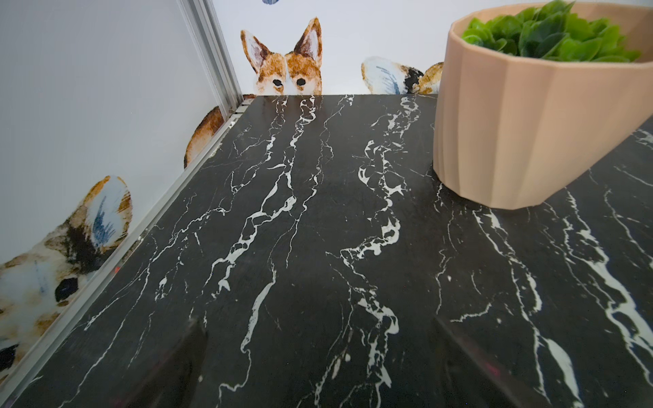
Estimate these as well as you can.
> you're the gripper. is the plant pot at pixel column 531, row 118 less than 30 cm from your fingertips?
Yes.
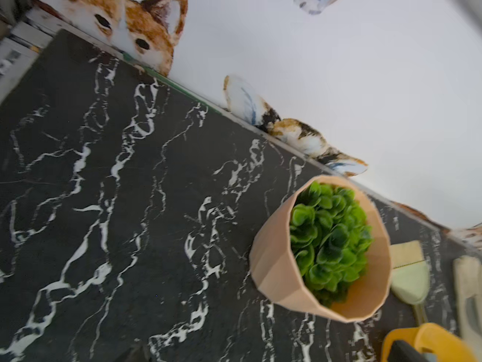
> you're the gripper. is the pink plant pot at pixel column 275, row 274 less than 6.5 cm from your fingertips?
No.
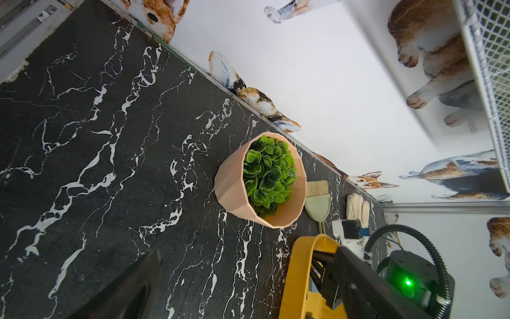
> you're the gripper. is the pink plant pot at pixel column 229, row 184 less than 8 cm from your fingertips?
No.
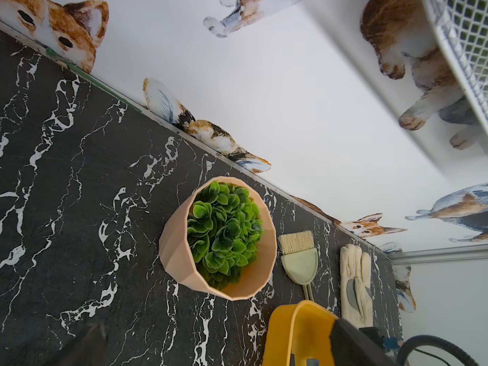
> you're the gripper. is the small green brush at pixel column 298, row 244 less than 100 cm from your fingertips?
Yes.
